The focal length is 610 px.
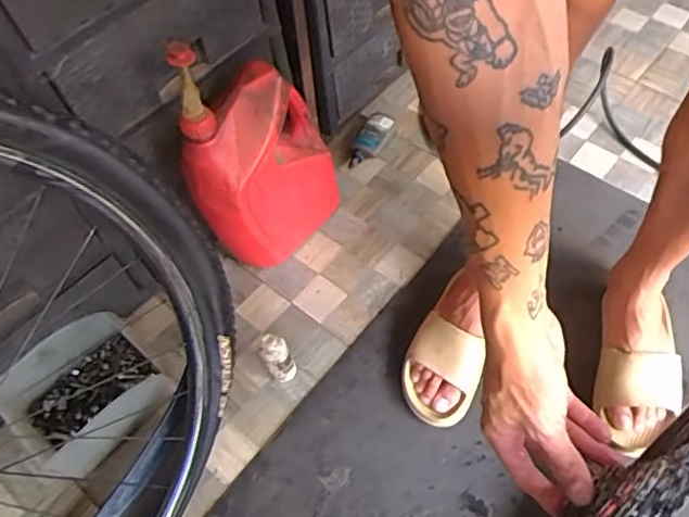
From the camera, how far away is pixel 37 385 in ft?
2.91

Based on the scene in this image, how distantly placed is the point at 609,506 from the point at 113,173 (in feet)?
1.82

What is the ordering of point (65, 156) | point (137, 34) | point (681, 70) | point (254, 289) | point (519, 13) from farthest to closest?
point (681, 70), point (254, 289), point (137, 34), point (65, 156), point (519, 13)

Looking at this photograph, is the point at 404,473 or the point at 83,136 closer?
the point at 83,136

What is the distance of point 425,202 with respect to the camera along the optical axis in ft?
3.68

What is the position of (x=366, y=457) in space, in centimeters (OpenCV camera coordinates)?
(3.1, 27.8, 84.5)

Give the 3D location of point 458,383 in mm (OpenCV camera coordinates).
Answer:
(163, 179, 859)

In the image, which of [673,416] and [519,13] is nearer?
[519,13]

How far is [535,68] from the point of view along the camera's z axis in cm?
31.2

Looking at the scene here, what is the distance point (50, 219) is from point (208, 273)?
0.819 ft

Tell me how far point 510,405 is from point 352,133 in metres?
0.89

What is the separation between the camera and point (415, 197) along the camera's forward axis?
1134 millimetres

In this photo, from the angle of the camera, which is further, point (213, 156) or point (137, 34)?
point (213, 156)

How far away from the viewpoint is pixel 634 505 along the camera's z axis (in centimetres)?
39.9

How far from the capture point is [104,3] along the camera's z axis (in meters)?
0.70

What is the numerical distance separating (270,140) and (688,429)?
647 millimetres

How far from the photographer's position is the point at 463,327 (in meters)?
0.87

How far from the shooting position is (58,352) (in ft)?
2.94

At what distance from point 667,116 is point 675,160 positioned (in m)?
0.60

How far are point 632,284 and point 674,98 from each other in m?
0.59

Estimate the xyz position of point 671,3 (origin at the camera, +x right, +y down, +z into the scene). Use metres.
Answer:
(0.772, -0.602, 1.400)

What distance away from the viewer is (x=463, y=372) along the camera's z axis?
2.812 ft

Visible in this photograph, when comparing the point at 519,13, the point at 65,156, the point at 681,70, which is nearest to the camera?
the point at 519,13
